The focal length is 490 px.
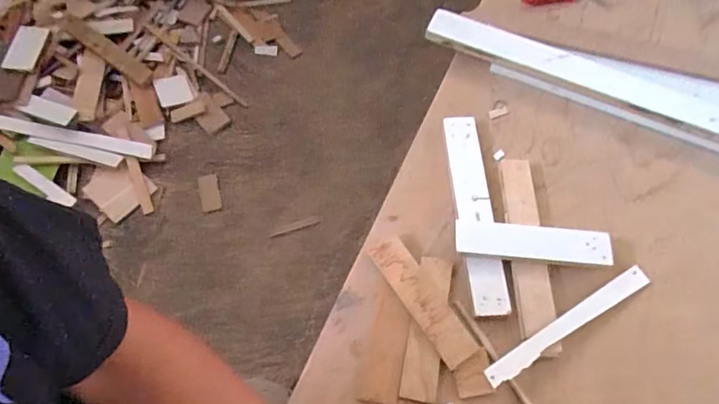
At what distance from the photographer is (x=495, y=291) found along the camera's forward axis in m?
0.602

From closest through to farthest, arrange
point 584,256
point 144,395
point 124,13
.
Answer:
point 144,395, point 584,256, point 124,13

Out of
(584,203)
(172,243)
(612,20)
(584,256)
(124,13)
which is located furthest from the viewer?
(124,13)

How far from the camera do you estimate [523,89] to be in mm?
748

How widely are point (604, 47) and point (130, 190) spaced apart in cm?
135.3

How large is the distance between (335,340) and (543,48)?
524 mm

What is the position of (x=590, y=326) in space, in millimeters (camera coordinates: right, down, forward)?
(286, 153, 606)

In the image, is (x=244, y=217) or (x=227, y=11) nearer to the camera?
(x=244, y=217)

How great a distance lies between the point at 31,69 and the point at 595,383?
6.044ft

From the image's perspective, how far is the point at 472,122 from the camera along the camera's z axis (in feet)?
2.375

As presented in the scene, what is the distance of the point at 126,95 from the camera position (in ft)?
5.474

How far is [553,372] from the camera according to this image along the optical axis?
23.22 inches

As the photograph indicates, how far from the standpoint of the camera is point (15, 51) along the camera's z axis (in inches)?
63.87

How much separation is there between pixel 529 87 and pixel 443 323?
0.388 m

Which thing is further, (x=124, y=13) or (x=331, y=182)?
(x=124, y=13)

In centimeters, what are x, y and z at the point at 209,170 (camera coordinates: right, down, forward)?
(-47.5, -9.8, 154.9)

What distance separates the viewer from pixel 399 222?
2.209 feet

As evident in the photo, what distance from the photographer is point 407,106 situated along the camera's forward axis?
1491 millimetres

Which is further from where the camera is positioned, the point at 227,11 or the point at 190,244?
the point at 227,11

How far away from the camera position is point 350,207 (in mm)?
1483

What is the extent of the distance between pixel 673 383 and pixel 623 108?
0.381 m

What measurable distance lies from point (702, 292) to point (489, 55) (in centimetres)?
43.6

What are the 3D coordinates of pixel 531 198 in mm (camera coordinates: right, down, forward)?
(238, -5, 678)
